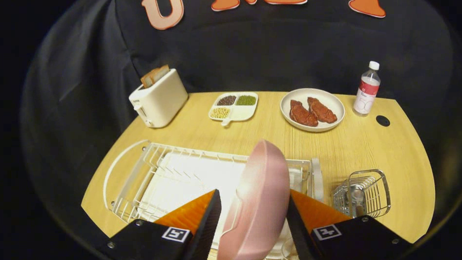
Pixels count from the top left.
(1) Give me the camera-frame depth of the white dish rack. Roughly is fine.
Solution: 347mm
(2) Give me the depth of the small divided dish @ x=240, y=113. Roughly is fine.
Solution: 497mm
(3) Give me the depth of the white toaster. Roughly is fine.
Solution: 444mm
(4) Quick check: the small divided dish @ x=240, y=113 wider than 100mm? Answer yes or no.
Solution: yes
